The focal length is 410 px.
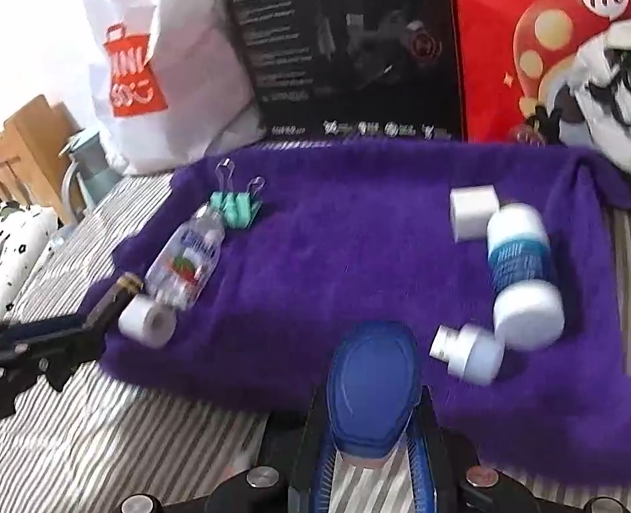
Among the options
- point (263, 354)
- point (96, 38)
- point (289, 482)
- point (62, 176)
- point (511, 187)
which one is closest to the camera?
point (289, 482)

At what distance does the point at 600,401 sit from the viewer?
13.0 cm

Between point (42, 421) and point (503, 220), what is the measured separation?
0.364 metres

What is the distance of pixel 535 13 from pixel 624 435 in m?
0.256

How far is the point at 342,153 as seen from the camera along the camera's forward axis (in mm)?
323

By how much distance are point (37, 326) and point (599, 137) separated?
33.5 centimetres

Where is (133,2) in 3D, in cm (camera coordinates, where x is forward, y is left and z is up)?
(32.6, 19.0, 25.5)

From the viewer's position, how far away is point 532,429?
132mm

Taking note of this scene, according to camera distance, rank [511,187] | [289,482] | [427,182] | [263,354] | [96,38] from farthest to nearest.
[96,38]
[427,182]
[511,187]
[263,354]
[289,482]

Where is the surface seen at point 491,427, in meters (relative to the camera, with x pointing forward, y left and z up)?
(0.140, -0.068, -0.066)

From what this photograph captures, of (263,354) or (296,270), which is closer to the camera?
(263,354)

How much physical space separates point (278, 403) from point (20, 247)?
1078 millimetres

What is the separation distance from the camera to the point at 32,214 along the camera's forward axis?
101.8 centimetres

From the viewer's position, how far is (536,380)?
0.175 meters

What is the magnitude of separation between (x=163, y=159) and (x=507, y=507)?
46.3 centimetres

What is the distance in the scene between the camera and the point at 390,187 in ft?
1.025

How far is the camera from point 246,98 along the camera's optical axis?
415 millimetres

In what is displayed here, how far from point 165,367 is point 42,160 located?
81.4 centimetres

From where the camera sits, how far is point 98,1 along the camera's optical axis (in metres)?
0.330

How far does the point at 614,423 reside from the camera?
0.388ft

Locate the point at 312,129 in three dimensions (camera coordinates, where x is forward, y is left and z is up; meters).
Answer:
(0.405, 0.005, 0.129)

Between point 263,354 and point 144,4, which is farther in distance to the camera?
point 144,4
